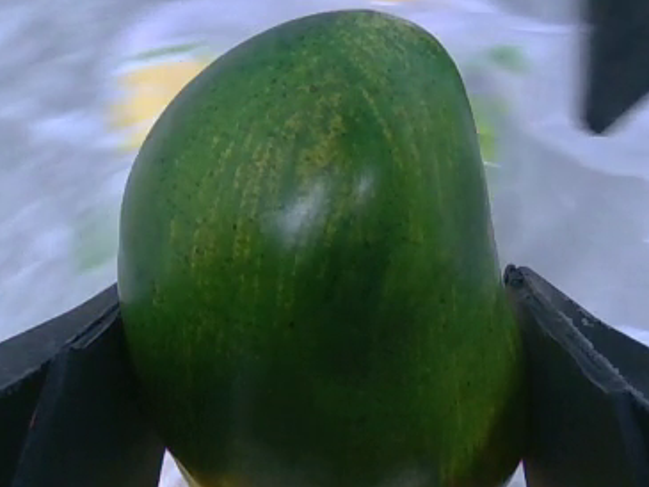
Operator: Report the depth value at point [303, 400]. [millimeters] Roughly is fine. Say it as you would aloud.
Robot: Ninety-six millimetres
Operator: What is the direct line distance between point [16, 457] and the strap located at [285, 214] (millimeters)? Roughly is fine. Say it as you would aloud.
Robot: Not found
Operator: Point to the green fruit.
Robot: [319, 333]
